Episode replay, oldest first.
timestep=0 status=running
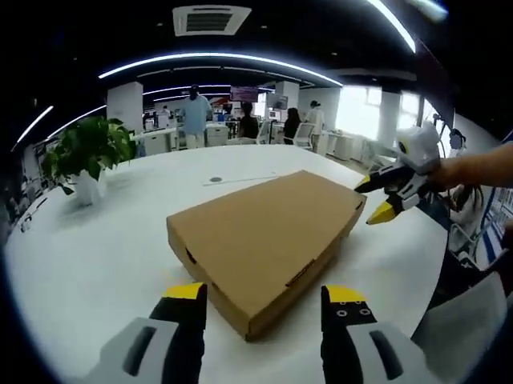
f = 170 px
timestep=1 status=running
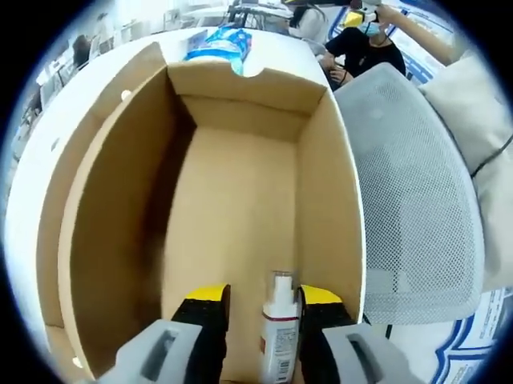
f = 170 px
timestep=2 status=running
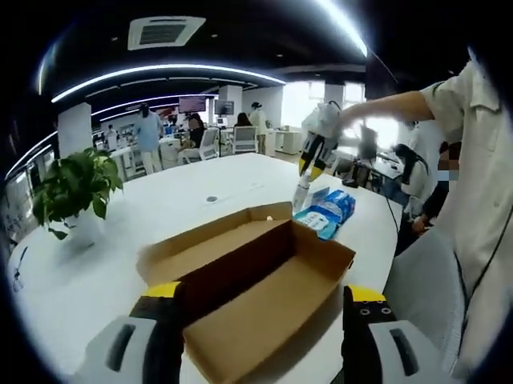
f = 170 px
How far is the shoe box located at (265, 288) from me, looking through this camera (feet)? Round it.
1 foot

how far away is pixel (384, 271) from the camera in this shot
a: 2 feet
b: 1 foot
b: 1 foot

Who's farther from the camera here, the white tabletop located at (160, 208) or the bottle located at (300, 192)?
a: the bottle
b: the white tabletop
b: the white tabletop

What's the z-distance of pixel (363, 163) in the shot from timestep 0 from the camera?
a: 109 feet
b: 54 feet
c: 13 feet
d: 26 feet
c: 13 feet

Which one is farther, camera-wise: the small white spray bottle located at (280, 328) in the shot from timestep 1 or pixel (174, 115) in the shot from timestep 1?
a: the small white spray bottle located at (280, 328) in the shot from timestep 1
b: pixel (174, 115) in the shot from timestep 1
b: pixel (174, 115) in the shot from timestep 1

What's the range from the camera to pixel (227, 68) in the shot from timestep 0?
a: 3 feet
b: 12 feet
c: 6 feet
b: 12 feet

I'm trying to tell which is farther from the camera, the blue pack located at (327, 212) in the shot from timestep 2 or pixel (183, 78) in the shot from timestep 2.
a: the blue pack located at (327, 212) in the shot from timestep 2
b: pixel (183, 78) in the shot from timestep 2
b: pixel (183, 78) in the shot from timestep 2

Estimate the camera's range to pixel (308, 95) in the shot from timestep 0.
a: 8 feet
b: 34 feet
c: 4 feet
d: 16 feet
d: 16 feet

